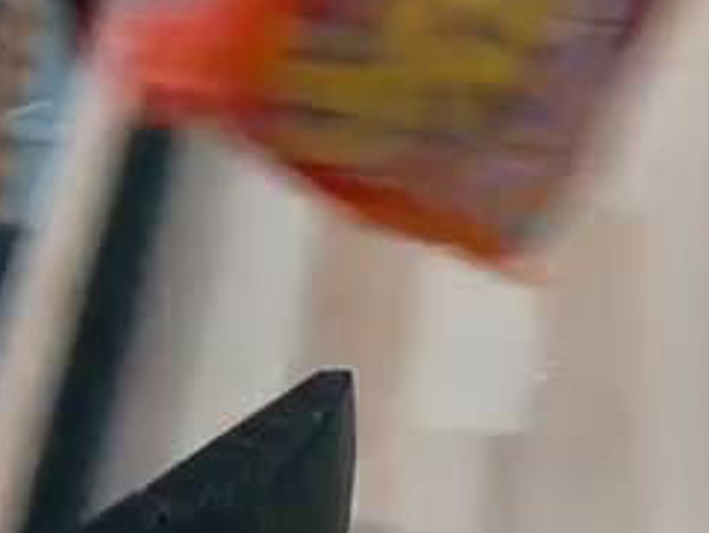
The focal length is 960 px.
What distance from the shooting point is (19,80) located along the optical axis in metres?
1.291

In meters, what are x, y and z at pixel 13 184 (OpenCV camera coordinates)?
(-0.419, -0.103, 1.233)

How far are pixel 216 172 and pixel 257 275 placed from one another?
44 mm

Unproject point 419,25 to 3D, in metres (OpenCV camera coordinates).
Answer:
(0.010, -0.038, 0.148)

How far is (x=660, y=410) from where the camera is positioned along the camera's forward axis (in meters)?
0.338

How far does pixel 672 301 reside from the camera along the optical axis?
35.5cm

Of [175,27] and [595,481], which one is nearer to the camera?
[175,27]

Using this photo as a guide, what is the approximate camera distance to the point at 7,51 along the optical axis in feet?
4.287

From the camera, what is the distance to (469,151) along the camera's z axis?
16.7 centimetres

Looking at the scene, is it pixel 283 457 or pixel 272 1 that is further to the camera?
pixel 272 1

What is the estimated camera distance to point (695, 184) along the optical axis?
375 mm

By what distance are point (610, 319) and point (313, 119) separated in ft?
0.759

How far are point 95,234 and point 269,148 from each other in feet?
0.663

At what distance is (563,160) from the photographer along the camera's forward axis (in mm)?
183

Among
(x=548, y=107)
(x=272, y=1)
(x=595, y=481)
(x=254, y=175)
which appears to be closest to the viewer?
(x=272, y=1)

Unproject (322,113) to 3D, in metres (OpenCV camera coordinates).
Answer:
(-0.005, -0.024, 0.147)

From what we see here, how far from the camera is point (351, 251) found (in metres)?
0.353

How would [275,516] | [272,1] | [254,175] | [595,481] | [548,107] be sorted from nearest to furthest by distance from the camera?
[275,516] < [272,1] < [548,107] < [595,481] < [254,175]

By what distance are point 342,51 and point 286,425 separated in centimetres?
7.0

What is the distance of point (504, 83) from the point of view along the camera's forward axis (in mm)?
163

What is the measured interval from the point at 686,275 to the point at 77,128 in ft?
0.773

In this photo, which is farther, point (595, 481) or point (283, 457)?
point (595, 481)
